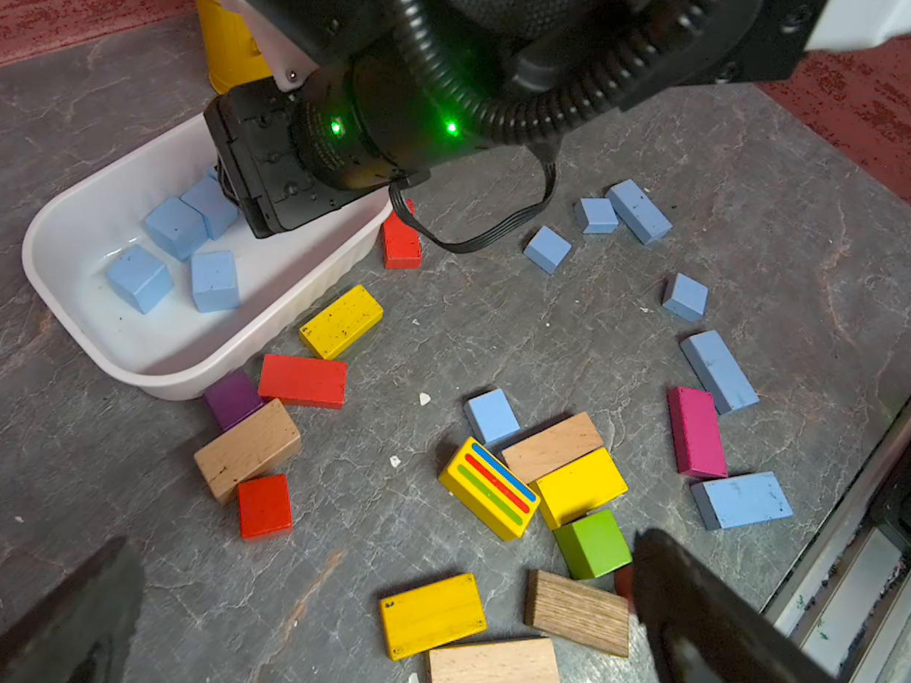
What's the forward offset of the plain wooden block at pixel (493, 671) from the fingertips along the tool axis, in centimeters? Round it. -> ~9 centimeters
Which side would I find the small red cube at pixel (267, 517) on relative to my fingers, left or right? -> left
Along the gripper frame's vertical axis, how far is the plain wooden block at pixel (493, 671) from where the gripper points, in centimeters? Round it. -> down: 23 centimeters
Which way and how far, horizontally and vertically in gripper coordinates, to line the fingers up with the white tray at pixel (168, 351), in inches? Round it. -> left: 6 inches; down: 5 inches
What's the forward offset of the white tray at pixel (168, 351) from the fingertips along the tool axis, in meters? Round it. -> ~0.24 meters
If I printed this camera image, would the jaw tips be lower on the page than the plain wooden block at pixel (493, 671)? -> no
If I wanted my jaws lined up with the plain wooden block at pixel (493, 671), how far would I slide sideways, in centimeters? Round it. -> right: 6 centimeters
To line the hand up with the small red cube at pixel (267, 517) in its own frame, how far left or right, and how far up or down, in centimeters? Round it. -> left: 7 centimeters; down: 16 centimeters
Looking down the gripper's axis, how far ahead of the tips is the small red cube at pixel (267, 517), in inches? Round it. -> ~5 inches
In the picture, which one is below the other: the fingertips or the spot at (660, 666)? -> the spot at (660, 666)
